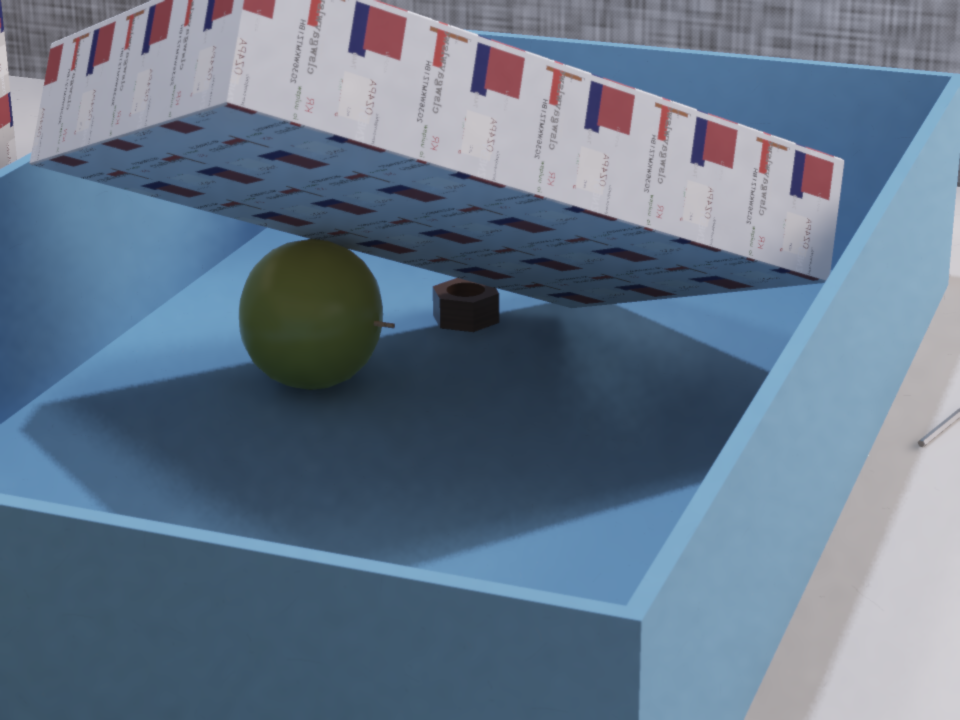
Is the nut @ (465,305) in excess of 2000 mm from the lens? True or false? False.
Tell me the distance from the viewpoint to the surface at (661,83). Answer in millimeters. 1178
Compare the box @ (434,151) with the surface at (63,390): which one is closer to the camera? box @ (434,151)
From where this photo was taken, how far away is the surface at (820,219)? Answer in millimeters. 957
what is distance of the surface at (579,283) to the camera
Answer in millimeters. 1049
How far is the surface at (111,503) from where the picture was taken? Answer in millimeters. 932
